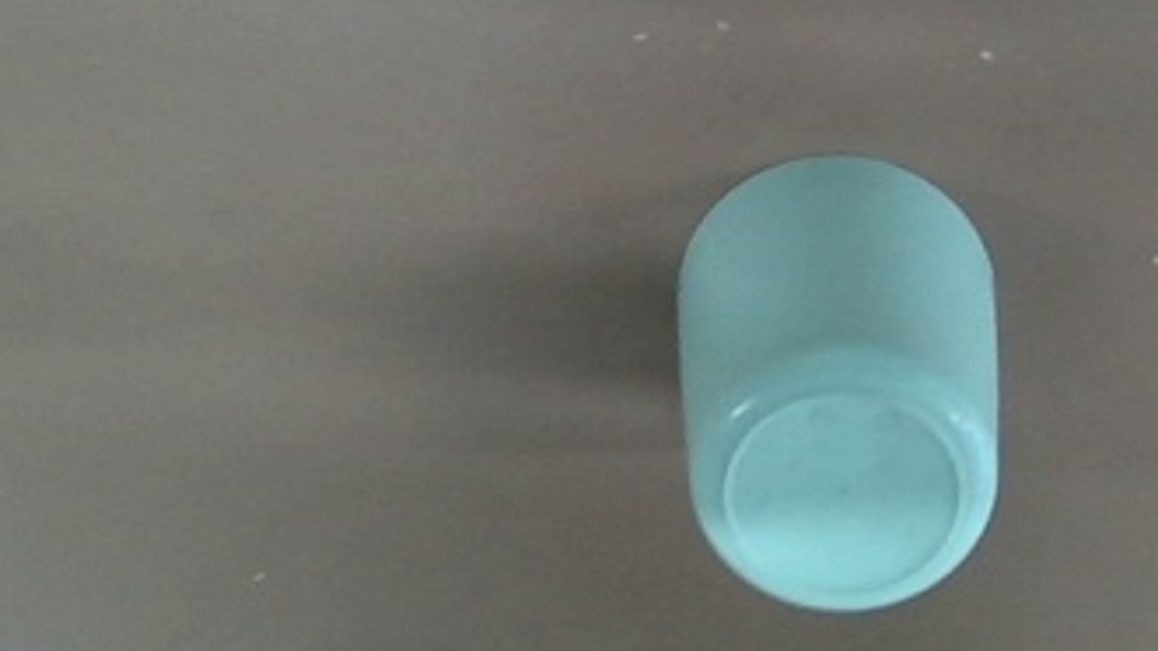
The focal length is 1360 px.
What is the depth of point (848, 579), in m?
0.256
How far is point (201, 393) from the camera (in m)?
0.335
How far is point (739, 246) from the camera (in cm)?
29.3
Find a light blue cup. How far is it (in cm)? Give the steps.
Pixel: (837, 320)
Endpoints: (683, 385), (995, 385)
Size in the image = 995 − 683 = 312 px
Real size ≈ 6.1 cm
Distance from the camera = focal length × real size / size in the image = 1360 × 6.1 / 312 = 26.6 cm
